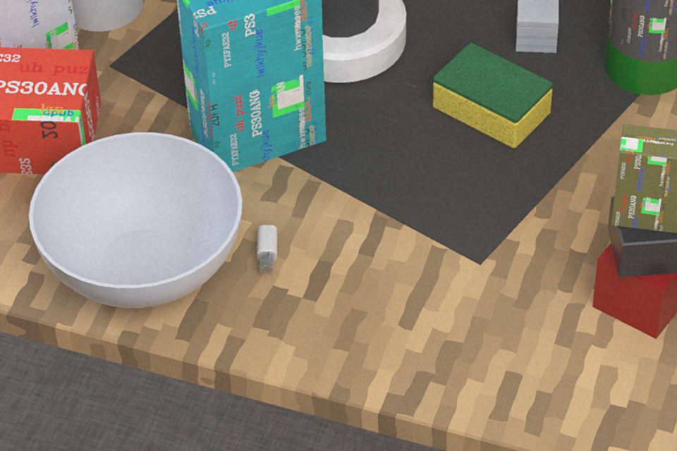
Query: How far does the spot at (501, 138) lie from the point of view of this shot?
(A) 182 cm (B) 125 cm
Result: (A)
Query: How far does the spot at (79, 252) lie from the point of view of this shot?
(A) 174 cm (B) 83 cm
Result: (A)
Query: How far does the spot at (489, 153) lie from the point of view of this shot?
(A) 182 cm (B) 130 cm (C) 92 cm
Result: (A)
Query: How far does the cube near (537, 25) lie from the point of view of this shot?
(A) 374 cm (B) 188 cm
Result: (B)
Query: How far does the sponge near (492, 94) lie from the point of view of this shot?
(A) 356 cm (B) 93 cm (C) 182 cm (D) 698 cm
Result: (C)
